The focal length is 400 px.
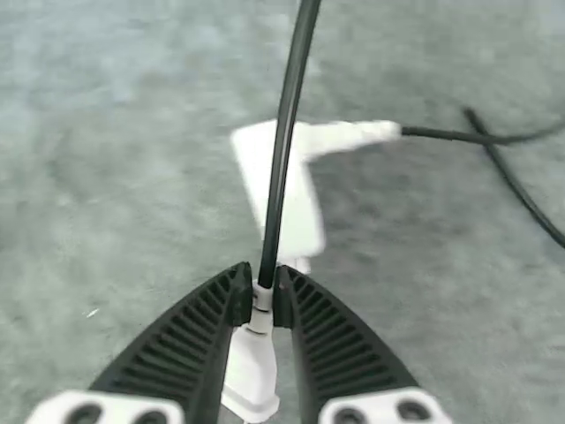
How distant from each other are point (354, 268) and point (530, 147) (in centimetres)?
9.1

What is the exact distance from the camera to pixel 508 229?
0.17 meters

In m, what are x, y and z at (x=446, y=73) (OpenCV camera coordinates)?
(0.066, -0.059, 0.170)

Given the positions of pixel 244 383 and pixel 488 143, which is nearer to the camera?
pixel 244 383

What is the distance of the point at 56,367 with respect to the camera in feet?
0.55

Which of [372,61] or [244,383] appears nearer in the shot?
[244,383]

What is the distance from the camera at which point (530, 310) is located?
0.17 metres

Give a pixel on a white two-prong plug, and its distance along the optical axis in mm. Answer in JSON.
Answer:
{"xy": [249, 372], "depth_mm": 132}

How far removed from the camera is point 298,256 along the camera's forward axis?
143 mm

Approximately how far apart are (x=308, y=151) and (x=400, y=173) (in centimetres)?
4.9

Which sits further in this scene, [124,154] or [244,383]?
[124,154]

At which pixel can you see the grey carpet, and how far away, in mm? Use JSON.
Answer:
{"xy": [107, 132], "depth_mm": 166}

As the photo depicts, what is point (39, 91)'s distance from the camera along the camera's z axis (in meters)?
0.17

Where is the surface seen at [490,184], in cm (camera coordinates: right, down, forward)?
(8.5, -1.2, 17.0)

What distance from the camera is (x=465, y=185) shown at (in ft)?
0.56

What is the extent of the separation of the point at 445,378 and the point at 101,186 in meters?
0.17

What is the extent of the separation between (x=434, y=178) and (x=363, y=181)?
0.100 ft

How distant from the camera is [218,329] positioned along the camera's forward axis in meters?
0.10

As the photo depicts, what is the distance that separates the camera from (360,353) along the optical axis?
92 mm
